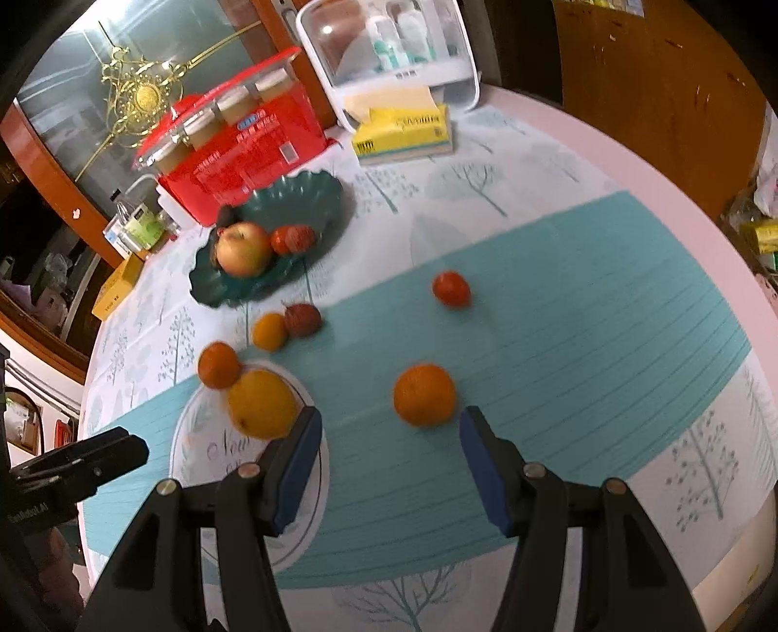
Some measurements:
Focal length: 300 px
Before I do anything, I need to know how wide the orange @ (425, 391) is. [centimeters] Tell me briefly.

3.9 cm wide.

Before I do anything, I need to know how wide the cherry tomato @ (450, 286) is. [centimeters] Tell me briefly.

Close to 2.8 cm.

Which one is deeper in the image, the cherry tomato @ (450, 286) or the orange @ (425, 391)? Tell me briefly.

Looks like the cherry tomato.

Range to the yellow tissue pack @ (395, 134), in centimeters? Tell me briefly.

Looks like 33.0 cm.

